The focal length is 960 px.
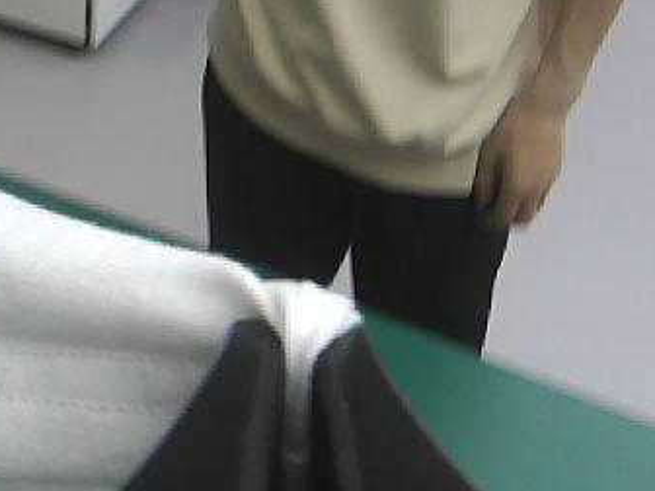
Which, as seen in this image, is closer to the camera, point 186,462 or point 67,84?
point 186,462

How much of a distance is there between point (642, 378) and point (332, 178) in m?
1.171

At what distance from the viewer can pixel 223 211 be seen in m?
1.152

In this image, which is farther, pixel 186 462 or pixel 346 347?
pixel 346 347

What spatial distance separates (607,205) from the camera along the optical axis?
242.0 centimetres

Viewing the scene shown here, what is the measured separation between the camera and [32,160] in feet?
7.337

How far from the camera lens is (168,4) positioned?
113.41 inches

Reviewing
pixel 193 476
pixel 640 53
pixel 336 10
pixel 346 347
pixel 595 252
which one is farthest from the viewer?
pixel 640 53

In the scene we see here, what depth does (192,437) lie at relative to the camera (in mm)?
91

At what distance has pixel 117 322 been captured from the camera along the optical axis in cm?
13.2

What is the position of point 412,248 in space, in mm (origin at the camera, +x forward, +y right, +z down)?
(1055, 92, 3)

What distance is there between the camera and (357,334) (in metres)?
0.117

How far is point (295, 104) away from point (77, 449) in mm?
843

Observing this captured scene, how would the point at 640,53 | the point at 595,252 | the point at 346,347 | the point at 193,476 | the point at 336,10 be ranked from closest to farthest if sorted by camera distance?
the point at 193,476 < the point at 346,347 < the point at 336,10 < the point at 595,252 < the point at 640,53

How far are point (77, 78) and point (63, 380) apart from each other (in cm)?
249.8

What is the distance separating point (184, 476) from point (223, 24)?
94.7 centimetres

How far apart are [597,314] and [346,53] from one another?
1376 mm

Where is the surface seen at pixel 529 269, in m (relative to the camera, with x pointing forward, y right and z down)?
(2.189, 0.448, 0.051)

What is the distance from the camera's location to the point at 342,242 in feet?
3.791

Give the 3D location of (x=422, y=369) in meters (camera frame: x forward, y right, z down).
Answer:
(0.799, 0.076, 0.099)

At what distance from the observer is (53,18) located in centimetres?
256.8

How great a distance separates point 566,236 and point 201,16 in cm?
128.6

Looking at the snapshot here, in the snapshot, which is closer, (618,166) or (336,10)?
(336,10)
